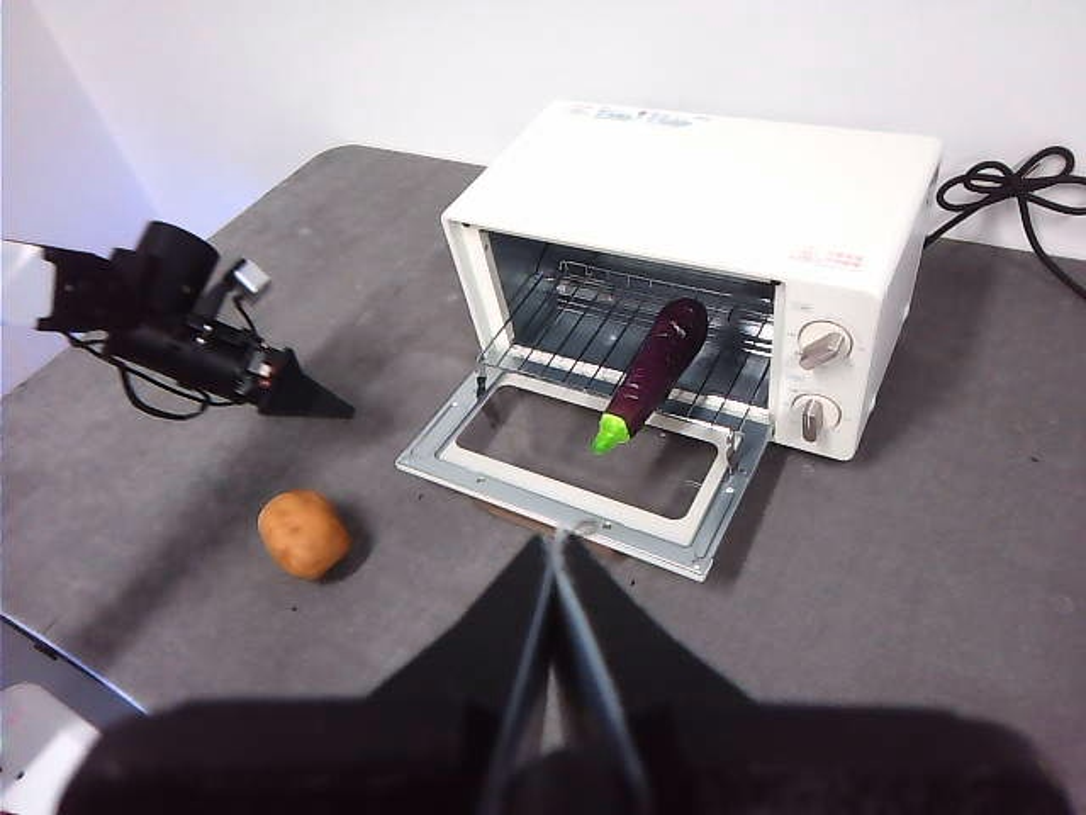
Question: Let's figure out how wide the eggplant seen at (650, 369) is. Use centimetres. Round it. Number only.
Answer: 4

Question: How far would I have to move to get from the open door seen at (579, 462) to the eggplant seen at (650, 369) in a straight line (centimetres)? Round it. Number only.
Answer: 13

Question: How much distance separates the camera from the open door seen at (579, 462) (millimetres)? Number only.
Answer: 702

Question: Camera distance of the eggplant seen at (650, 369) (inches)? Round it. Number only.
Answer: 24

